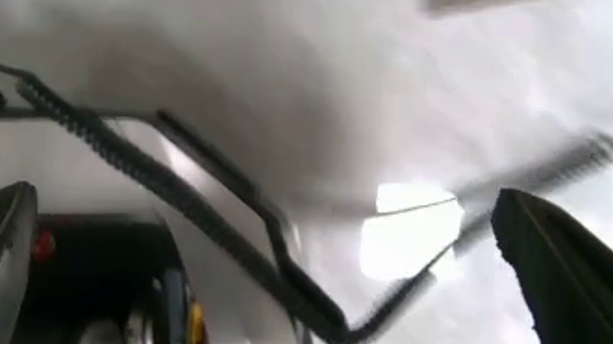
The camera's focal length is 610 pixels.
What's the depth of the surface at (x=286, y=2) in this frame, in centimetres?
The distance between the lens and the surface at (x=286, y=2) is 73.1 centimetres.
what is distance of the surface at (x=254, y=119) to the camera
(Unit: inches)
The depth of the surface at (x=254, y=119) is 29.6 inches.
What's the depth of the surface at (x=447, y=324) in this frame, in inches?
The distance from the camera to the surface at (x=447, y=324) is 32.1 inches.
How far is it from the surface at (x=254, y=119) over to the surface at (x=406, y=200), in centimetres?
The surface at (x=254, y=119) and the surface at (x=406, y=200) sit about 21.6 centimetres from each other.
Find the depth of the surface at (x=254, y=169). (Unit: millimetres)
The surface at (x=254, y=169) lies at roughly 767 millimetres from the camera.
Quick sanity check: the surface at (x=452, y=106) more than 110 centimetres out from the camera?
no
